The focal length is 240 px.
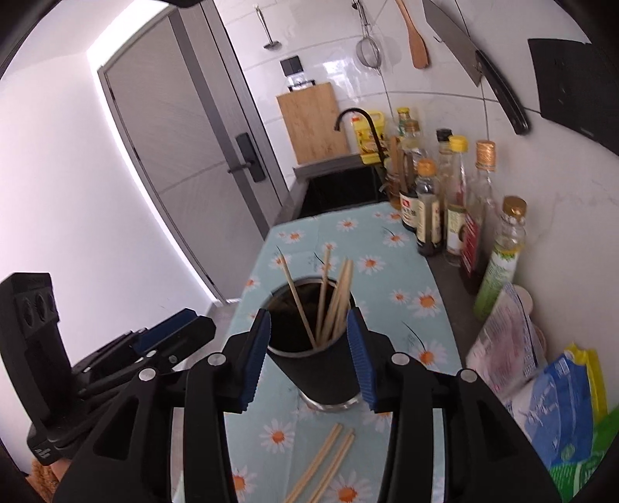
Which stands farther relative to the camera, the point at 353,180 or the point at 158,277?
the point at 158,277

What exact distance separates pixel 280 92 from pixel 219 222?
34.40 inches

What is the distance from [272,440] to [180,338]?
0.841ft

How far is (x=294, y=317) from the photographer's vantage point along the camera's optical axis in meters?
0.289

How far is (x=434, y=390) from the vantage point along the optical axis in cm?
6.4

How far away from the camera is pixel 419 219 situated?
16.57 inches

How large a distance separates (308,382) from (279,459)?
15.8 centimetres

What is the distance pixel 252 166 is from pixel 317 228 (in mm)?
692

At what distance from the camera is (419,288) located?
1.339ft

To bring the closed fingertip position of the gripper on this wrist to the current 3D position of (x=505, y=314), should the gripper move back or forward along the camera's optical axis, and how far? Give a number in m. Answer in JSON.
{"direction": "forward", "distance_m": 0.045}

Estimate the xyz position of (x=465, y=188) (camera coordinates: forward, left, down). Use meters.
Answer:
(0.298, -0.246, -0.105)

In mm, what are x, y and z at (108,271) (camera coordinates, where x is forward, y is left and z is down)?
(1023, 1156, 85)

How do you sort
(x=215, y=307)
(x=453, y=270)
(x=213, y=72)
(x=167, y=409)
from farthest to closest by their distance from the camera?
(x=215, y=307), (x=213, y=72), (x=453, y=270), (x=167, y=409)

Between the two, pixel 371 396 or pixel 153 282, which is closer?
pixel 371 396

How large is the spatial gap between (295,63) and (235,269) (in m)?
1.377

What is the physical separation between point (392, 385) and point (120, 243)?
62.31 inches

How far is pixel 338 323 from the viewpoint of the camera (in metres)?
0.238

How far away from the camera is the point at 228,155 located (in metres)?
1.150

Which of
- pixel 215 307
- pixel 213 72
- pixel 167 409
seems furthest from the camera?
pixel 215 307

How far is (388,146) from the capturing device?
35.86 inches

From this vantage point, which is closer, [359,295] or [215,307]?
[359,295]

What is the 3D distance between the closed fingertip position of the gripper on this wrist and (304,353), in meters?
0.088

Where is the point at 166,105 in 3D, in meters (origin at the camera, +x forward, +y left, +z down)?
(0.954, 0.788, -0.842)

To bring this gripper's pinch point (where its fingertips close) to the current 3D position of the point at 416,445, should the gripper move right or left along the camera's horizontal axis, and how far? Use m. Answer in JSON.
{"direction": "right", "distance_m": 0.026}

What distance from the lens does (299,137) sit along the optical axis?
1013 millimetres

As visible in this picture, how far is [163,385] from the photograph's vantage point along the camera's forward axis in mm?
65

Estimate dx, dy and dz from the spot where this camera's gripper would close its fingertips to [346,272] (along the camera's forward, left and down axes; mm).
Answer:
(99, -37, -21)
